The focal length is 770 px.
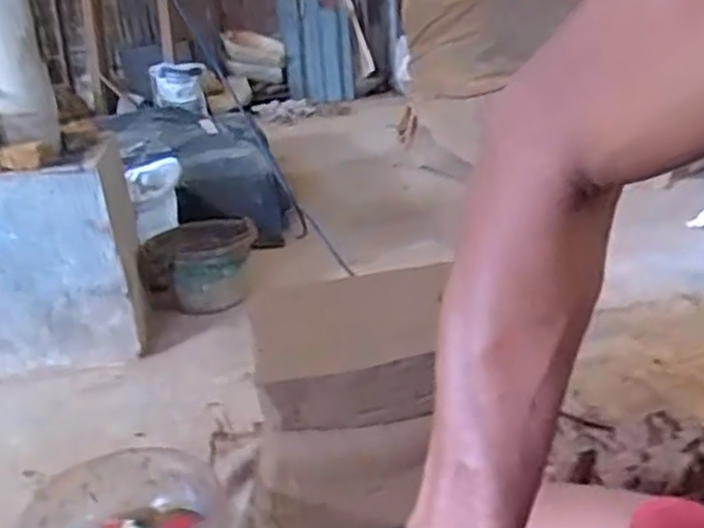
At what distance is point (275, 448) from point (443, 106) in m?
1.80

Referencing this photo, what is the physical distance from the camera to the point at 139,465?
987 mm

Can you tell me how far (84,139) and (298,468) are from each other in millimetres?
895

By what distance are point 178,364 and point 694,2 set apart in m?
1.29

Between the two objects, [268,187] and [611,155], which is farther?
[268,187]

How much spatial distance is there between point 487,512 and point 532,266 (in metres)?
0.13

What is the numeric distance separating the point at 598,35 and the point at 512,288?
12.5 centimetres

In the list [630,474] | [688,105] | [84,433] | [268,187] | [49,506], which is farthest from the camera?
[268,187]

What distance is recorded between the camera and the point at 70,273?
141.1 cm

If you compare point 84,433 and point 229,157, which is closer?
point 84,433

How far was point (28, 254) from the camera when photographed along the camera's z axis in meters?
1.38

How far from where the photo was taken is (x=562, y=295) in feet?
1.33

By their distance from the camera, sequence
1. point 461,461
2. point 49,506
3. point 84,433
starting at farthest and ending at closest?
point 84,433 → point 49,506 → point 461,461

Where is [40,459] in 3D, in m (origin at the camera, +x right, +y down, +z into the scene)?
(-0.508, 0.319, 1.196)

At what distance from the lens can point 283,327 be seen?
1026 millimetres

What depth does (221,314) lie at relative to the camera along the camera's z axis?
1.66 meters

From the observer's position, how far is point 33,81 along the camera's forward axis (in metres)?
1.41

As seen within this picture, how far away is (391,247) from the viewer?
2.05 metres

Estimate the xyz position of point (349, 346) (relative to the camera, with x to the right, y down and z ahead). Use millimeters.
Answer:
(-5, 99, 923)

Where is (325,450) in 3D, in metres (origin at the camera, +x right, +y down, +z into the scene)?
(-0.032, 0.223, 0.917)

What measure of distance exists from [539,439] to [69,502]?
2.508 ft

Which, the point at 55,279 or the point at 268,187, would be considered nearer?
the point at 55,279

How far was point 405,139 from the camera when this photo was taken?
9.673 feet
